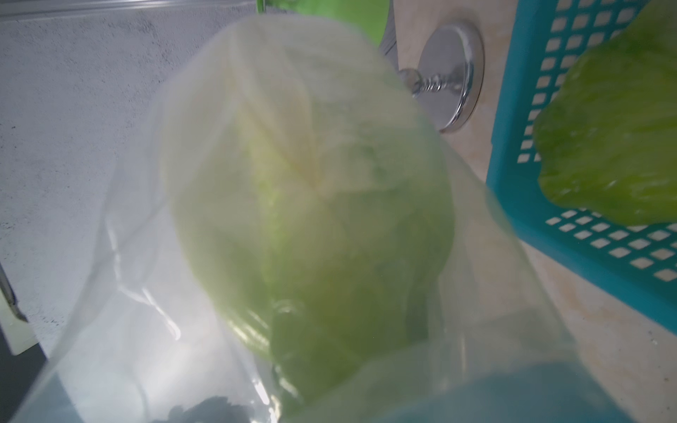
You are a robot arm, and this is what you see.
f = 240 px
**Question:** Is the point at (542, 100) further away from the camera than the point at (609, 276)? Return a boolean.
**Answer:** true

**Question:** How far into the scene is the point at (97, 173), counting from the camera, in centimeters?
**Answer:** 53.6

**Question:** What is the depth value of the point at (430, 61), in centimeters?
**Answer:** 37.6

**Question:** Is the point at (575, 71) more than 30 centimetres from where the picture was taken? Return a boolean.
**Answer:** false

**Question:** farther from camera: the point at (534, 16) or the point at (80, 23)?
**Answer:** point at (80, 23)

